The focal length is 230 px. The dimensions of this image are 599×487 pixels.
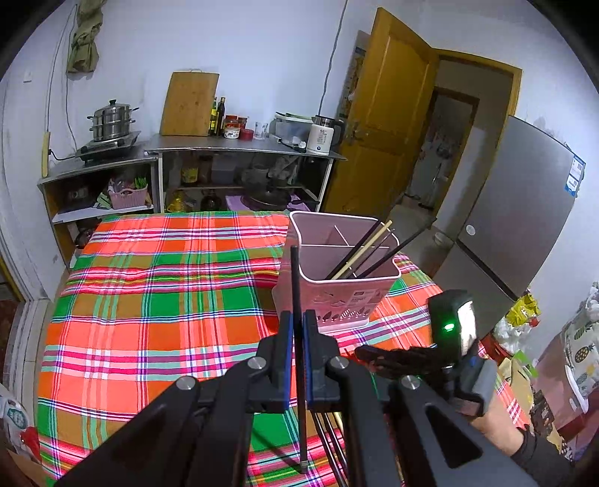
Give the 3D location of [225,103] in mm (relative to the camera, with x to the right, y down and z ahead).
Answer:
(-459, -1009, 1211)

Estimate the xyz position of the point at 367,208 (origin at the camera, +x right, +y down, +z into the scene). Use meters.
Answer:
(0.618, -0.421, 1.901)

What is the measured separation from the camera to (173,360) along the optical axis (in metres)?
0.23

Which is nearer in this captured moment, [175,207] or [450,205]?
[175,207]

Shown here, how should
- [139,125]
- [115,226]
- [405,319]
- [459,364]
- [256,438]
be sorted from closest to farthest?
1. [459,364]
2. [256,438]
3. [405,319]
4. [115,226]
5. [139,125]

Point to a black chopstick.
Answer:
(296, 285)

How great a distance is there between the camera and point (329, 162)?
136.0 cm

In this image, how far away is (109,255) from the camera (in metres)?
0.33

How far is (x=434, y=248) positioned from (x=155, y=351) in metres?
2.79

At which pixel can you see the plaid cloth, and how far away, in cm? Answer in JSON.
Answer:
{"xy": [169, 300], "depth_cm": 29.1}

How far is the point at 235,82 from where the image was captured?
1143mm

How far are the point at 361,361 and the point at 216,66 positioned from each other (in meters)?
1.65

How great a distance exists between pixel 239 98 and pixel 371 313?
152.4 centimetres

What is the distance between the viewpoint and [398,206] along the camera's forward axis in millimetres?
3158

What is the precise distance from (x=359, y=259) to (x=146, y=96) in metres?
1.57

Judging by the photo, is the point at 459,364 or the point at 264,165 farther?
the point at 264,165

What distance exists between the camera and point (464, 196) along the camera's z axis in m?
2.21

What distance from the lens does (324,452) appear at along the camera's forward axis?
7.19 inches

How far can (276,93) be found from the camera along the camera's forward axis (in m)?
1.30
